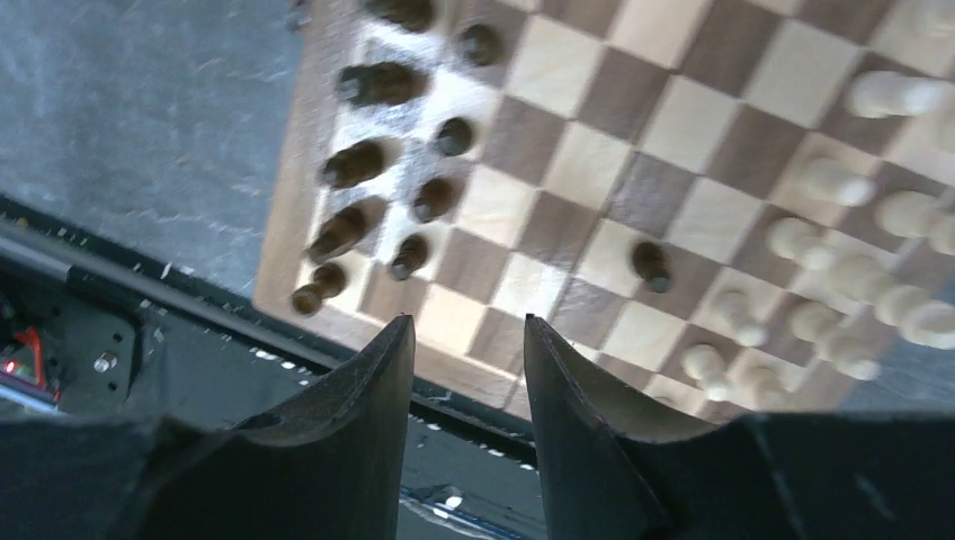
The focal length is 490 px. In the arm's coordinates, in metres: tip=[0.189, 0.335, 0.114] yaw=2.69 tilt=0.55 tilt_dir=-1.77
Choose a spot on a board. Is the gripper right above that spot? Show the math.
Board: at (654, 109)
Going straight down, the gripper lands at: (495, 250)
Error right in the picture ~ 0.063 m
Error up in the picture ~ 0.062 m
Picture right, in the arm's axes = (cos(yaw), sin(yaw)) = (cos(2.69), sin(2.69)) = (-0.900, 0.436)
Picture up, in the arm's axes = (-sin(yaw), cos(yaw)) = (-0.436, -0.900)
Move = error right * picture right + error up * picture up = 0.063 * (-0.900, 0.436) + 0.062 * (-0.436, -0.900) = (-0.084, -0.028) m
Target = tip + move = (0.189, 0.335) + (-0.084, -0.028) = (0.105, 0.307) m
Length of the move = sqrt((-0.084)**2 + (-0.028)**2) = 0.089 m
Lined up (within 0.02 m)? 0.089 >= 0.02, so no
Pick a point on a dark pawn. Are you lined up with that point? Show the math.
Dark pawn: at (648, 259)
Going straight down, the gripper lands at: (495, 250)
Error right in the picture ~ 0.066 m
Error up in the picture ~ 0.002 m
Picture right, in the arm's axes = (cos(yaw), sin(yaw)) = (cos(2.69), sin(2.69)) = (-0.900, 0.436)
Picture up, in the arm's axes = (-sin(yaw), cos(yaw)) = (-0.436, -0.900)
Move = error right * picture right + error up * picture up = 0.066 * (-0.900, 0.436) + 0.002 * (-0.436, -0.900) = (-0.060, 0.027) m
Target = tip + move = (0.189, 0.335) + (-0.060, 0.027) = (0.129, 0.362) m
Length of the move = sqrt((-0.060)**2 + 0.027**2) = 0.066 m
Lined up (within 0.02 m)? 0.066 >= 0.02, so no
